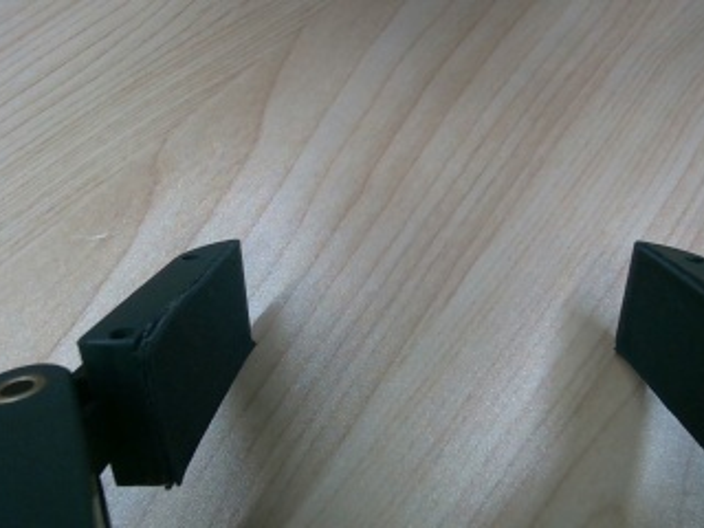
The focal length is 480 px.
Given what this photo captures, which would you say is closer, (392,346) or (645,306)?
(645,306)

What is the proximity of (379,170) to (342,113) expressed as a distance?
0.071 feet

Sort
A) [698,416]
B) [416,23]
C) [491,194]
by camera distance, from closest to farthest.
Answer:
[698,416], [491,194], [416,23]

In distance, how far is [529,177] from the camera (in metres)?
0.12

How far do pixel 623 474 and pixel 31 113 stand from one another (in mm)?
169

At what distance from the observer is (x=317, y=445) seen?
0.306 feet

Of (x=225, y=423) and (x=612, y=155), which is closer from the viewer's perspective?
(x=225, y=423)

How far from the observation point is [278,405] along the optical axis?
0.319ft

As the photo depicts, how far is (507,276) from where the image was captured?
105mm

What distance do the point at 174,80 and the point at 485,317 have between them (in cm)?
10.8

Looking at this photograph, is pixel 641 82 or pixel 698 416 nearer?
pixel 698 416

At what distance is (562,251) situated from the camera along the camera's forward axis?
0.350ft

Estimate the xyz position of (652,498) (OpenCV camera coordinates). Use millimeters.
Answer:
(56, 44, 83)

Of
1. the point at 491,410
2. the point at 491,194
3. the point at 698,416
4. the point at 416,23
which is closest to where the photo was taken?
the point at 698,416

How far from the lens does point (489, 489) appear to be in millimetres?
87

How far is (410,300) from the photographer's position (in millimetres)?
105

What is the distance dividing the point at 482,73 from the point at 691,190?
0.06m

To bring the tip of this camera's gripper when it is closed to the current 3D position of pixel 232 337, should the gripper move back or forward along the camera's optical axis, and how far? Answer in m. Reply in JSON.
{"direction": "back", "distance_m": 0.026}

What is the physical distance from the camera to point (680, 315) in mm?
70

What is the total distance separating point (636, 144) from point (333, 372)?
3.82 inches

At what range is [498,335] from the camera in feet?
0.33

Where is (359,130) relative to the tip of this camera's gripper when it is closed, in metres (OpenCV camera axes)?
(-0.018, -0.043, 0.015)

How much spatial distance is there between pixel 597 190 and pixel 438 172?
4.0 centimetres

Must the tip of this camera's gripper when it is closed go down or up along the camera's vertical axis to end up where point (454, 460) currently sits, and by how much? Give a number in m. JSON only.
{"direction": "down", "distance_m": 0.030}

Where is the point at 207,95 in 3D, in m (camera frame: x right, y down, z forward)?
(-0.040, -0.047, 0.136)

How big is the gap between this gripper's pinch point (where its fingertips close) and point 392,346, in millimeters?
19

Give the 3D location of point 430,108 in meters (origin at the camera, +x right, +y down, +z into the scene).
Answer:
(0.021, -0.042, 0.128)
